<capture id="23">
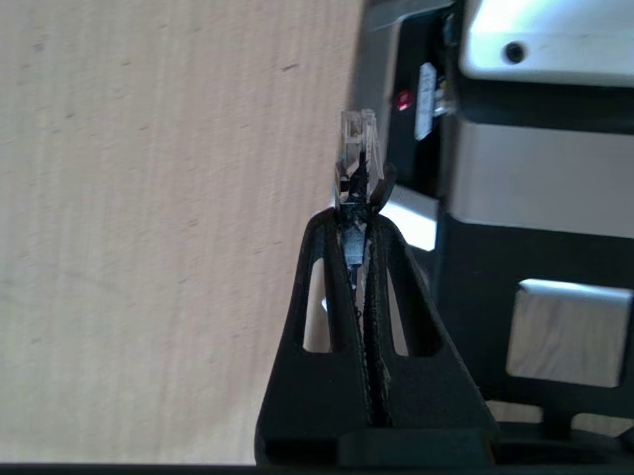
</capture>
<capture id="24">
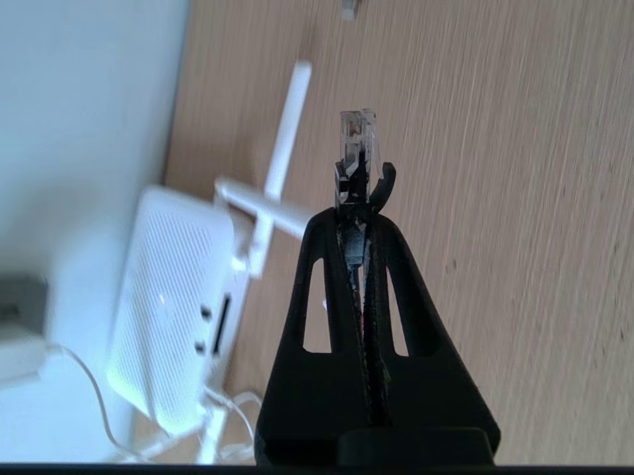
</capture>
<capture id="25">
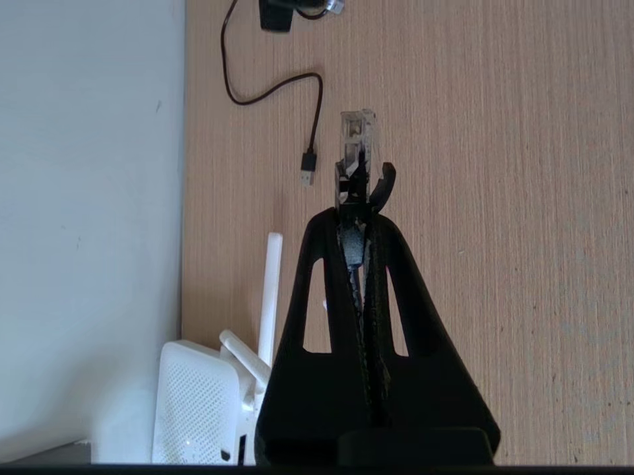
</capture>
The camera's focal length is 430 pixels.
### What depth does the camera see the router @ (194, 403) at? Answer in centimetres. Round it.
42 centimeters

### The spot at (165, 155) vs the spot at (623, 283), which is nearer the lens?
The spot at (623, 283)

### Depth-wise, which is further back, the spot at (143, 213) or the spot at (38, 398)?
The spot at (143, 213)

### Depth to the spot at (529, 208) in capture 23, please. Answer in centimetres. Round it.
22 centimeters

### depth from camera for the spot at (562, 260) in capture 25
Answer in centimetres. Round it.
28 centimeters

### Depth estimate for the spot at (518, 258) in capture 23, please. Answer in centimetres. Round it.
23 centimeters

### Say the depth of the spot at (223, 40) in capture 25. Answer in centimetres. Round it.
49 centimeters

